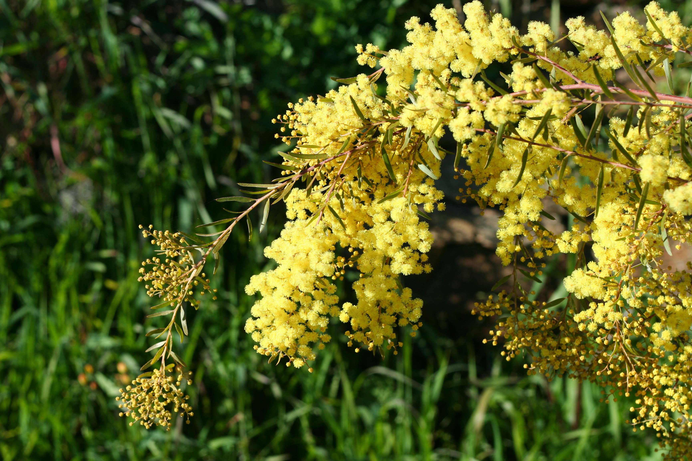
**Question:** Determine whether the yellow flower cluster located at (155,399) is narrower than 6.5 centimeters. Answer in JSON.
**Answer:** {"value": true}

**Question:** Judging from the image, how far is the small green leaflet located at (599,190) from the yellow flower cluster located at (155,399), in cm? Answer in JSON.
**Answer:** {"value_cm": 23.3}

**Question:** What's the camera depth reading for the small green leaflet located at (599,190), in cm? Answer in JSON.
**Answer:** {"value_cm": 30.1}

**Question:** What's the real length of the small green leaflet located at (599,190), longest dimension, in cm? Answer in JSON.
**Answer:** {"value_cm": 2.3}

